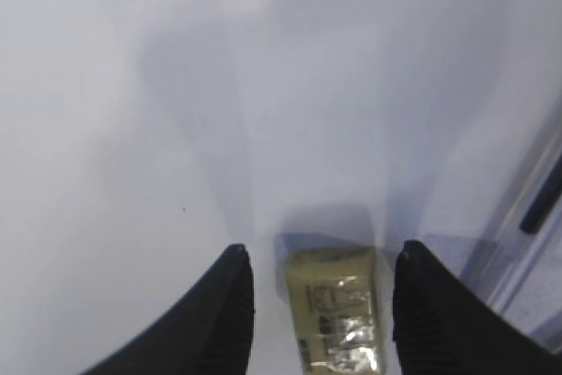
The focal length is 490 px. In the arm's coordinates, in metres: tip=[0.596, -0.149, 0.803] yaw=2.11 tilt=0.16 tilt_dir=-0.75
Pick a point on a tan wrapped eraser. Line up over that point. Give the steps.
Tan wrapped eraser: pixel (336, 310)
Spot straight below the gripper: (322, 245)
Gap right in the image ≈ 0.005 m
Gap up in the image ≈ -0.013 m
Image right, in the arm's axes = (cos(yaw), sin(yaw)) = (cos(2.11), sin(2.11)) = (-0.513, 0.858)
Image up, in the arm's axes = (-sin(yaw), cos(yaw)) = (-0.858, -0.513)
Move = gap right × image right + gap up × image up = 0.005 × (-0.513, 0.858) + (-0.013) × (-0.858, -0.513) = (0.009, 0.011) m
New position = tip + move = (0.596, -0.149) + (0.009, 0.011) = (0.605, -0.138) m
Length of the move = √(0.009² + 0.011²) = 0.014 m
Lined up before moving (within 0.02 m)? 0.014 < 0.02, so yes
